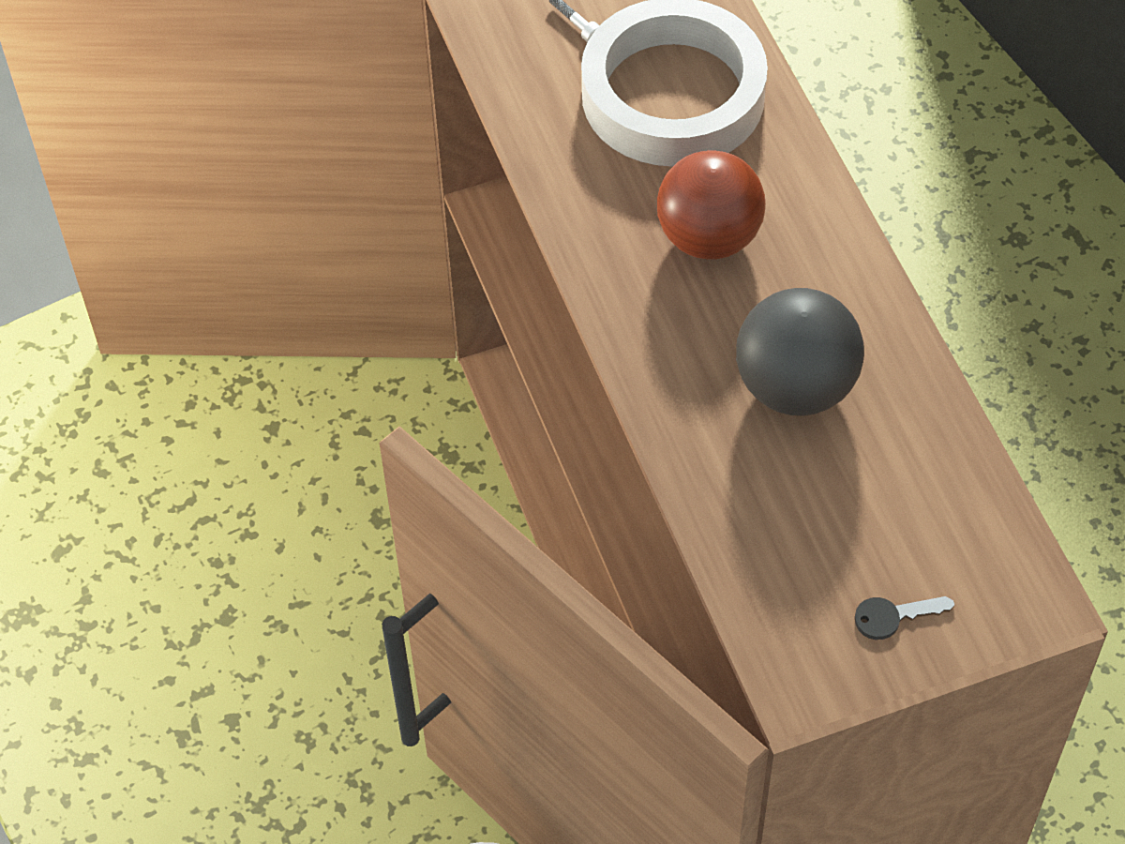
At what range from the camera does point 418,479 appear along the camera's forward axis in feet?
3.835

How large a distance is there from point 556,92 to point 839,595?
34.9 cm

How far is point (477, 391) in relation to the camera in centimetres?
164.0

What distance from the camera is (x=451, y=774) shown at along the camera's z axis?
1.474 m

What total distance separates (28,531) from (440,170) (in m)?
0.385

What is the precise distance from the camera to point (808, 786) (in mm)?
1128

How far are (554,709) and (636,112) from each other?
0.324 meters

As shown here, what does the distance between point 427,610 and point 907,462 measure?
0.912ft

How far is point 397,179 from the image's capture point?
58.73 inches

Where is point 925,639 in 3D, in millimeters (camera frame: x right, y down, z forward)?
(173, 103, 1112)

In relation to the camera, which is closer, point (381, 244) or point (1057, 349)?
point (381, 244)

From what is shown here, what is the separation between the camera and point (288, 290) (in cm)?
159.5

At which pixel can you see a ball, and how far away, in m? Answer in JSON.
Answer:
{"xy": [711, 204], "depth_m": 1.193}

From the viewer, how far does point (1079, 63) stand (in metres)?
1.722

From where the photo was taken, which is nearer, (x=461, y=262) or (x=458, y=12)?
(x=458, y=12)

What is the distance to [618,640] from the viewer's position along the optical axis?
111.4cm

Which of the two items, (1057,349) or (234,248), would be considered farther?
(1057,349)

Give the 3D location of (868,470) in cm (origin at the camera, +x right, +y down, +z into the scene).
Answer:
(15.3, 2.4, 116.4)
